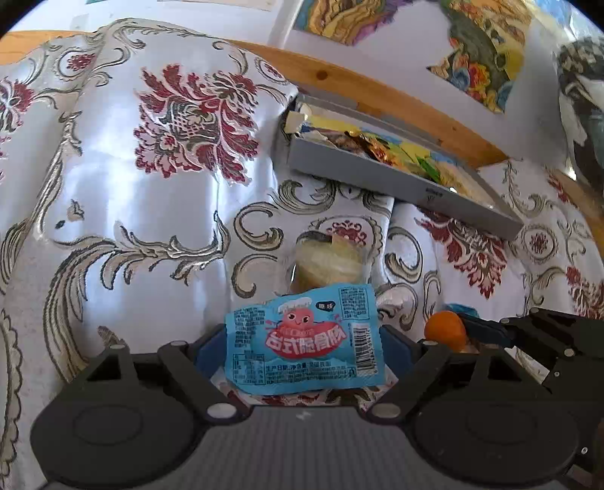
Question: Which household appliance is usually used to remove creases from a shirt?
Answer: A clothes iron

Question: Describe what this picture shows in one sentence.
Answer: A black gripper holds a small blue packet with Chinese writing above a shiny, floral-patterned silvery cloth, with a grey box of colourful items further back.

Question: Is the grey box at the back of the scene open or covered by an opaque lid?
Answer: The grey box is open, with its colourful contents showing.

Question: Does the glossy blue plastic snack packet at 304,341 lie farther from the camera than the surface at 79,368?
Answer: yes

Question: Could you check which is nearer to the camera, the surface at 384,81 or the tablecloth at 132,210?
Answer: tablecloth at 132,210

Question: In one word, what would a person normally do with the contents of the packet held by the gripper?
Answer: Eat

